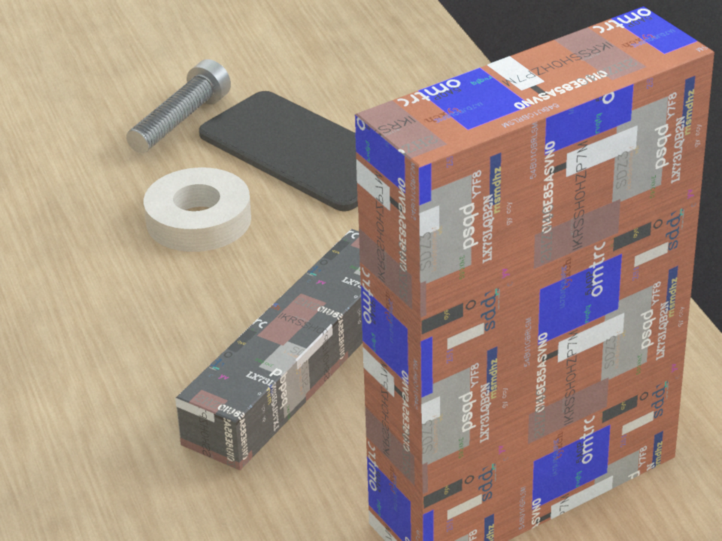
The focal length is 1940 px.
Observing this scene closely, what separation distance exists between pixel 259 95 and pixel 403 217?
1.754 ft

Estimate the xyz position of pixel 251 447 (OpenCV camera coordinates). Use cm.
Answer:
(-6.4, 10.3, 112.8)

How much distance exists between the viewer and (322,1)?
155.7cm

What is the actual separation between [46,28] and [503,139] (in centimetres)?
71.5

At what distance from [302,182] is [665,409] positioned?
1.164 ft

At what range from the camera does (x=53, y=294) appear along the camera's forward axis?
1.263 meters

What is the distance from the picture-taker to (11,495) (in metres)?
1.115

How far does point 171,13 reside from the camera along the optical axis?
154.8 cm

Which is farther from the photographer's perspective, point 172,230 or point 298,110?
point 298,110

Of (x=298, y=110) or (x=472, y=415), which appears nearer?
(x=472, y=415)

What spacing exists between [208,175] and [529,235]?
427 mm

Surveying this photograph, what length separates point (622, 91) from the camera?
0.935m

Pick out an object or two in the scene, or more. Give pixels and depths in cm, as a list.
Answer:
- box (276, 361): 114.3 cm

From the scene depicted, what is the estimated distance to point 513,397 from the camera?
1.011m

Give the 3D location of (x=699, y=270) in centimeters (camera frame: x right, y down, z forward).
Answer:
(35.7, 0.0, 205.1)

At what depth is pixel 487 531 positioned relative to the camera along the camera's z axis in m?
1.059

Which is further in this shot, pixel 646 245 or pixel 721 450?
pixel 721 450

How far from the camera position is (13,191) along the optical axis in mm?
1358
